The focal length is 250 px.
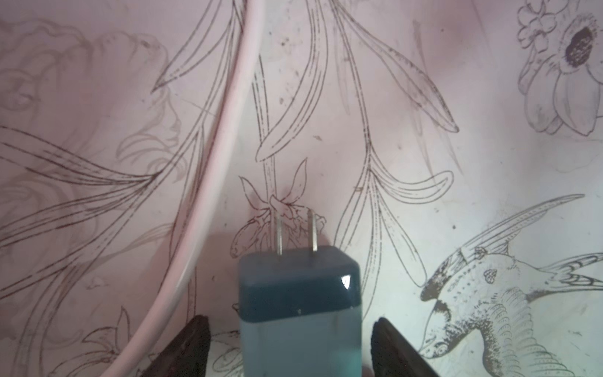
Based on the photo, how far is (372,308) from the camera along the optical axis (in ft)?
0.372

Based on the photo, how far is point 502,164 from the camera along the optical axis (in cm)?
12.9

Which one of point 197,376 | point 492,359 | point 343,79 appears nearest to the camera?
point 197,376

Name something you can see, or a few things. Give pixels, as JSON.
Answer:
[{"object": "thick white cable", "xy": [218, 166]}]

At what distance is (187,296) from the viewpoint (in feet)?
0.308

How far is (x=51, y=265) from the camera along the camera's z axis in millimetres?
83

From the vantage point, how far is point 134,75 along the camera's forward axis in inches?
3.47

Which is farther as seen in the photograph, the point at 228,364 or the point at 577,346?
the point at 577,346

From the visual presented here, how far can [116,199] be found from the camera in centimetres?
8.7

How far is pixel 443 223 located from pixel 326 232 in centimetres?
5.9

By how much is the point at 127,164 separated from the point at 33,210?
3.3cm

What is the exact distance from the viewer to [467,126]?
0.124 meters

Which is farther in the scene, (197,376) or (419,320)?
(419,320)

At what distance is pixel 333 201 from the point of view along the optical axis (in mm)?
108

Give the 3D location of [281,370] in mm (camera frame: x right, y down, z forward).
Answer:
(-6, 54, 77)

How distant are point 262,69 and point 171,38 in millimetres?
34

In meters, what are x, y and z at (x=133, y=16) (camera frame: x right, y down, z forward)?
(-0.061, -0.058, 0.088)

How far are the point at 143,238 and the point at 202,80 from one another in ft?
0.195
